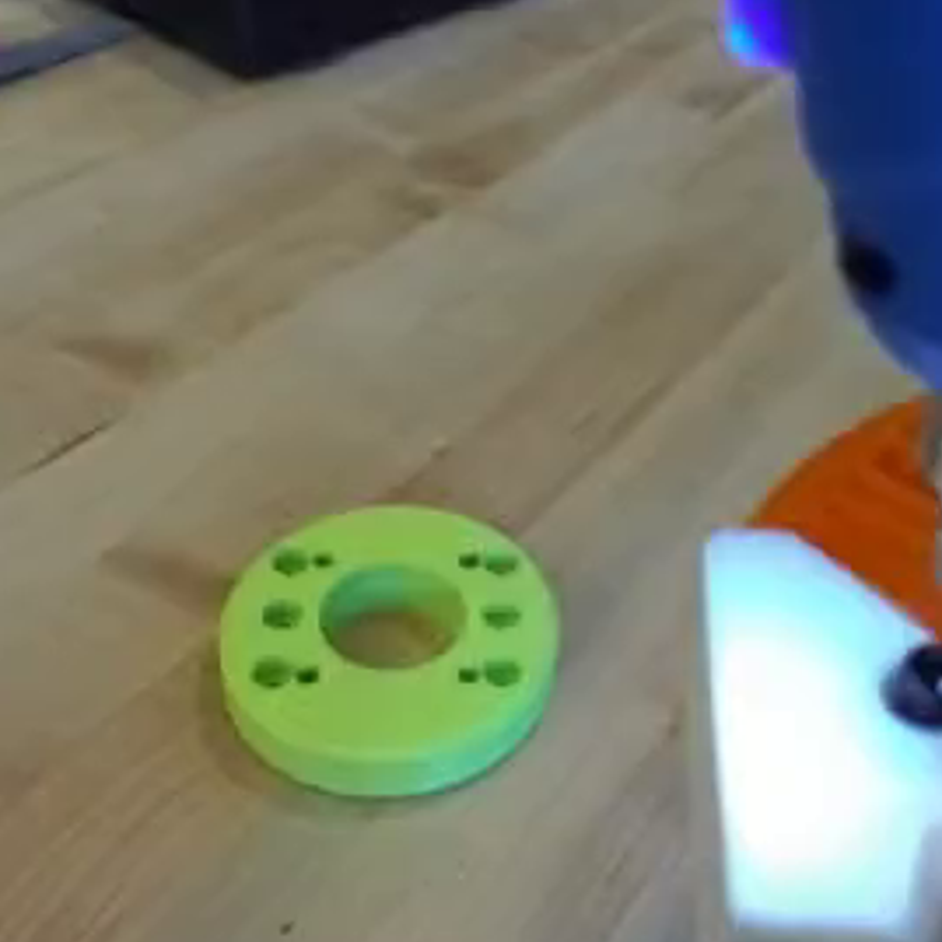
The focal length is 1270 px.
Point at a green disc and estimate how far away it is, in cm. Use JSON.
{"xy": [379, 716], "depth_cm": 31.6}
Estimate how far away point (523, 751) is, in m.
0.334
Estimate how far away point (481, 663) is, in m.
0.333
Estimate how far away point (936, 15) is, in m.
0.083
